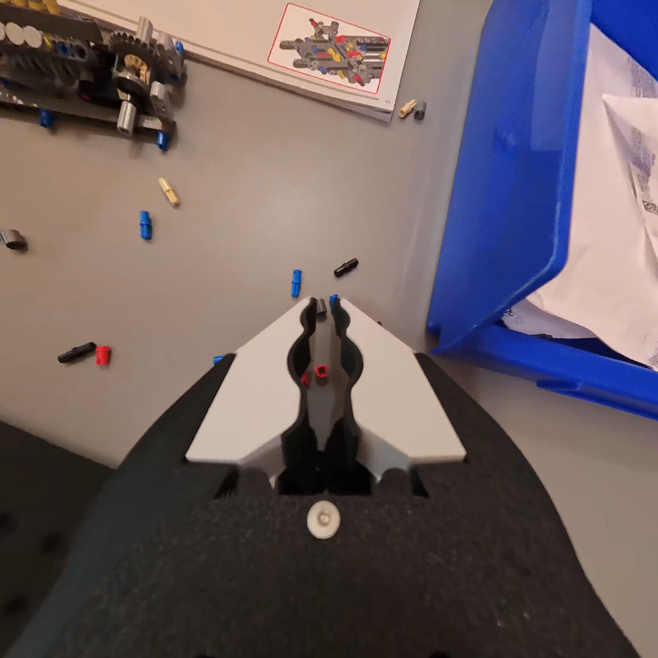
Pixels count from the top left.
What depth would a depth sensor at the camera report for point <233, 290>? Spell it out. One hundred sixty-three millimetres.
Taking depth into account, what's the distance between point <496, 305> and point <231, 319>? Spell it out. One hundred thirty-one millimetres.
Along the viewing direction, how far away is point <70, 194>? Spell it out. One hundred sixty-one millimetres.
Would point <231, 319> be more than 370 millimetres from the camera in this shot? No.
